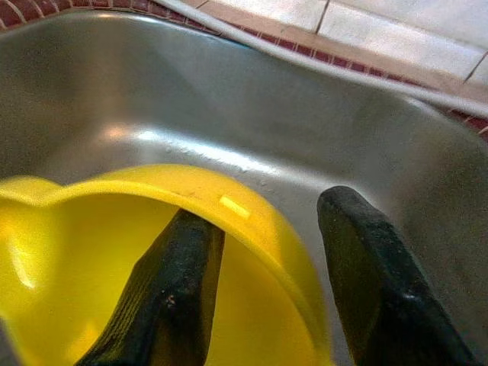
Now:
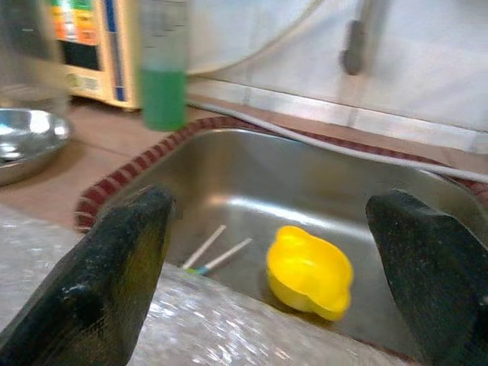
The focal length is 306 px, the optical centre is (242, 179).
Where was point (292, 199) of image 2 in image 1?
[231, 134]
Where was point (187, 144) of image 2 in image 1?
[48, 30]
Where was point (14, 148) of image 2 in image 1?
out of view
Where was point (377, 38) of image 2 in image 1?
out of view
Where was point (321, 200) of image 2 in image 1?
[271, 137]
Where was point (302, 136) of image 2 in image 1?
[250, 36]
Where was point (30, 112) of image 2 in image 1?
out of view
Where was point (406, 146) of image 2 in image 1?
[390, 64]
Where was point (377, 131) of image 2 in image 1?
[353, 41]
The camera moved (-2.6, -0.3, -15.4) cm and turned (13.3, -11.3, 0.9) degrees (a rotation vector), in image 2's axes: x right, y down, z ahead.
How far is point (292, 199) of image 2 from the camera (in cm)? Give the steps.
Match in image 1: (231, 134)
Lens distortion: small
Without the rotation = (231, 134) rotated by (-13.3, 11.3, -0.9) degrees = (292, 205)
Disparity in y = 205 − 199 = 6 px, too small to triangulate
Depth by eye ≈ 51.6 cm
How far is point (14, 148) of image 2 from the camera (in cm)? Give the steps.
Match in image 1: out of view, so can't triangulate
Depth by eye ≈ 33.9 cm
